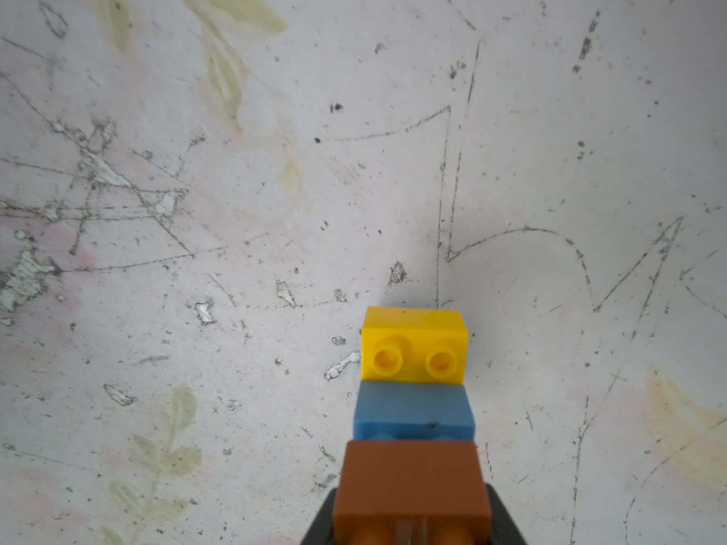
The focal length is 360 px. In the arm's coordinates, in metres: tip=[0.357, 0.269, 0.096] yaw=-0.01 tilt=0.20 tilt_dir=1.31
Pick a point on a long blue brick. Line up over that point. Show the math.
Long blue brick: pixel (401, 410)
Where the gripper would land: (407, 509)
Error right in the picture ≈ -0.001 m
Error up in the picture ≈ 0.021 m
Picture right, in the arm's axes = (cos(yaw), sin(yaw)) = (cos(-0.01), sin(-0.01)) = (1.000, -0.010)
Picture up, in the arm's axes = (-sin(yaw), cos(yaw)) = (0.010, 1.000)
Move = error right × picture right + error up × picture up = -0.001 × (1.000, -0.010) + 0.021 × (0.010, 1.000) = (-0.001, 0.021) m
Target = tip + move = (0.357, 0.269) + (-0.001, 0.021) = (0.356, 0.290) m
Length of the move = √((-0.001)² + 0.021²) = 0.021 m
Lined up before moving (within 0.02 m)? 0.021 ≥ 0.02, so no
